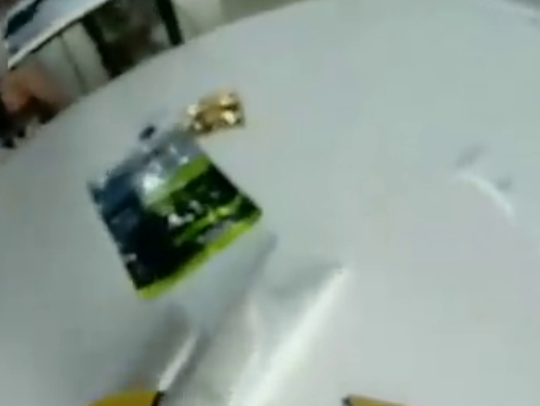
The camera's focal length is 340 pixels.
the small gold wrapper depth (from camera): 35.3 centimetres
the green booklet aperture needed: 11.3 centimetres
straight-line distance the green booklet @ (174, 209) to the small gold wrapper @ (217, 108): 14.3 centimetres
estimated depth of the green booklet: 28.3 centimetres
